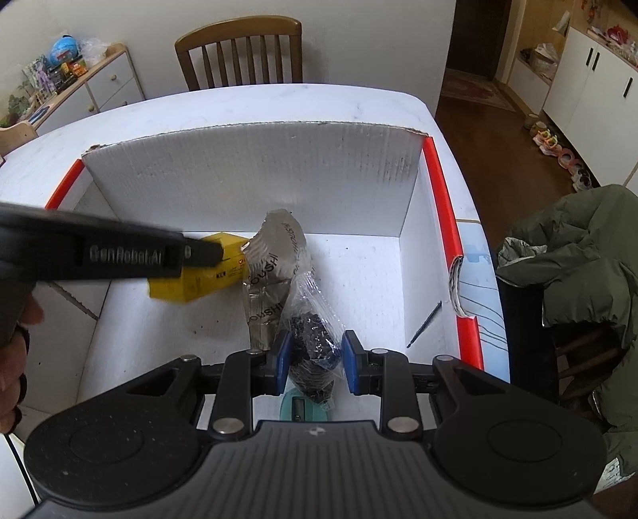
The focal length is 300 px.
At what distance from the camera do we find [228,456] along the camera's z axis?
46mm

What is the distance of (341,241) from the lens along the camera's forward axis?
0.252 m

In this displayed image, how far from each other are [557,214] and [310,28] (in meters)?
0.973

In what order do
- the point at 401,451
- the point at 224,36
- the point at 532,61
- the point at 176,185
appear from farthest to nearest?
1. the point at 532,61
2. the point at 224,36
3. the point at 176,185
4. the point at 401,451

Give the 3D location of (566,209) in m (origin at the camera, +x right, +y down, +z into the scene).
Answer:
(0.474, -0.109, 0.410)

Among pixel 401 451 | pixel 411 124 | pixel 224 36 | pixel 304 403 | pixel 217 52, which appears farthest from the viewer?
pixel 217 52

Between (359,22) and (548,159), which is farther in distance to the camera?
(548,159)

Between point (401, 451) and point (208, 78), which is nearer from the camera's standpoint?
point (401, 451)

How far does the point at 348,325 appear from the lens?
0.214 m

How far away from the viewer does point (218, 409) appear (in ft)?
0.204

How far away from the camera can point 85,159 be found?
0.183m

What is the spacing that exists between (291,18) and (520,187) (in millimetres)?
1410

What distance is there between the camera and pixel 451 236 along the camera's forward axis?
126 mm

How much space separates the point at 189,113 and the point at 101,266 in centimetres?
42.3

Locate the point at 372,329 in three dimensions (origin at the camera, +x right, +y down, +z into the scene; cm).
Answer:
(4.1, 4.6, 21.2)

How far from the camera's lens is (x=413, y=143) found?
0.171m

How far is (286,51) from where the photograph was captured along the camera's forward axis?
82.7cm

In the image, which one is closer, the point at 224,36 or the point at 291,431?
the point at 291,431

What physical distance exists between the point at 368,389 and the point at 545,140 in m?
2.258

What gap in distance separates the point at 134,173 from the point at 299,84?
0.333 m

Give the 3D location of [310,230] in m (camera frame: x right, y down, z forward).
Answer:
(-0.004, -0.031, 0.253)

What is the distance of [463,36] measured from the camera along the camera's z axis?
175.8 centimetres

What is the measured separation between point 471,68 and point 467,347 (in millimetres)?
3005
